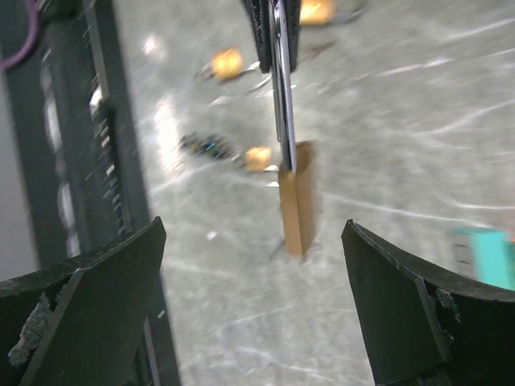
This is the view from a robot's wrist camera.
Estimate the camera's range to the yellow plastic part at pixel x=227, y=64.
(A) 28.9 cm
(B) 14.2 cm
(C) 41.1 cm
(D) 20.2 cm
C
